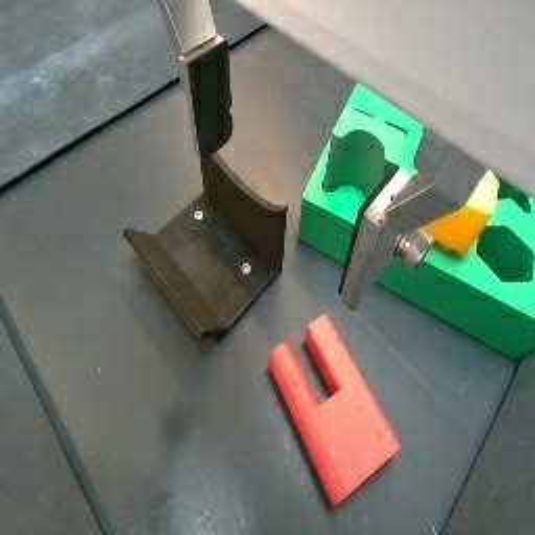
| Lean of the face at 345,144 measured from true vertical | 1 deg |
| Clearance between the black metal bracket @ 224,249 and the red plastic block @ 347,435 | 4.4 cm |
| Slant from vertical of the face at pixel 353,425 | 90 deg |
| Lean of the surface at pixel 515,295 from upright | 88 deg |
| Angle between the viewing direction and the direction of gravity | 35 deg |
